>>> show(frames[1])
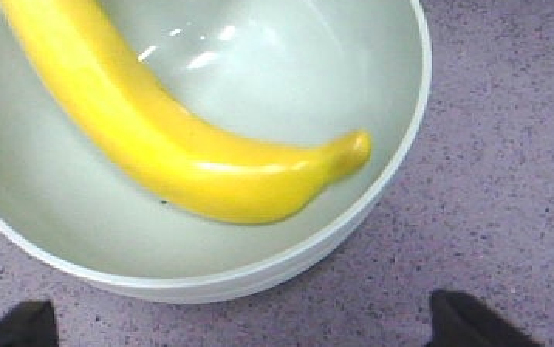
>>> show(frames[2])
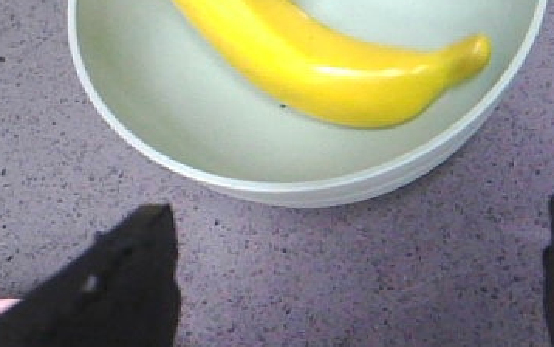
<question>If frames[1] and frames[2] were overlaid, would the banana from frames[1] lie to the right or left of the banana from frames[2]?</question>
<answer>left</answer>
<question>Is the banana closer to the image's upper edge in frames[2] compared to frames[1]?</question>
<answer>yes</answer>
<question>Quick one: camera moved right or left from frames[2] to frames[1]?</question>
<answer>right</answer>
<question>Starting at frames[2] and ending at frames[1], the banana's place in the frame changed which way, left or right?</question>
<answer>left</answer>
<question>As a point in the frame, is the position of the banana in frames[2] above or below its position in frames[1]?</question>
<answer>above</answer>
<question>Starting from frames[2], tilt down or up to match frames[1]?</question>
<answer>up</answer>
